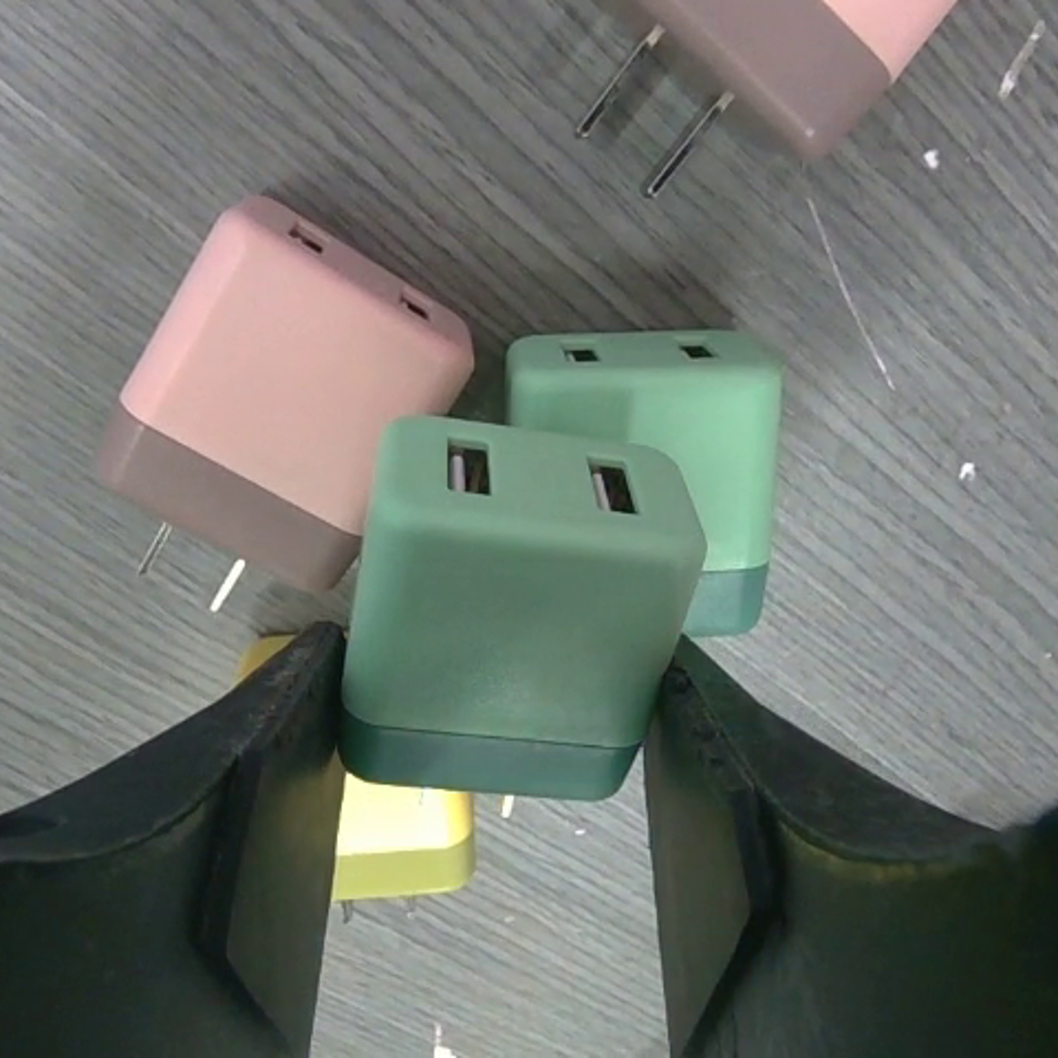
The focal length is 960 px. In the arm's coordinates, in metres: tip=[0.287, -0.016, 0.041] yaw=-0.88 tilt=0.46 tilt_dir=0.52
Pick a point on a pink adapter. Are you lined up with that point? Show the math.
Pink adapter: pixel (307, 351)
Going straight down, the gripper lands at: (488, 649)
Offset right in the picture ≈ -0.025 m
Offset up in the picture ≈ 0.047 m
Picture right, in the arm's axes = (cos(yaw), sin(yaw)) = (cos(-0.88), sin(-0.88)) = (0.637, -0.771)
Picture up, in the arm's axes = (-sin(yaw), cos(yaw)) = (0.771, 0.637)
Move = offset right × picture right + offset up × picture up = -0.025 × (0.637, -0.771) + 0.047 × (0.771, 0.637) = (0.020, 0.049) m
Goal = tip + move = (0.287, -0.016) + (0.020, 0.049) = (0.307, 0.033) m
Distance to move = √(0.020² + 0.049²) = 0.053 m
Lined up (within 0.02 m)? 0.053 ≥ 0.02, so no
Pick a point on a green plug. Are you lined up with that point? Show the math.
Green plug: pixel (534, 541)
Going straight down, the gripper lands at: (488, 649)
Offset right in the picture ≈ 0.003 m
Offset up in the picture ≈ 0.033 m
Picture right, in the arm's axes = (cos(yaw), sin(yaw)) = (cos(-0.88), sin(-0.88)) = (0.637, -0.771)
Picture up, in the arm's axes = (-sin(yaw), cos(yaw)) = (0.771, 0.637)
Move = offset right × picture right + offset up × picture up = 0.003 × (0.637, -0.771) + 0.033 × (0.771, 0.637) = (0.027, 0.019) m
Goal = tip + move = (0.287, -0.016) + (0.027, 0.019) = (0.314, 0.003) m
Distance to move = √(0.027² + 0.019²) = 0.033 m
Lined up (within 0.02 m)? 0.033 ≥ 0.02, so no
